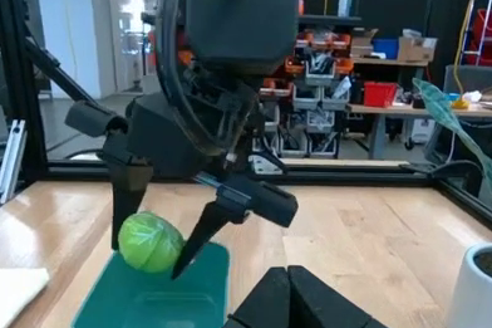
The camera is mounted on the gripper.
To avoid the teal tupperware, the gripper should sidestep right.
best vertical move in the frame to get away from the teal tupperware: up
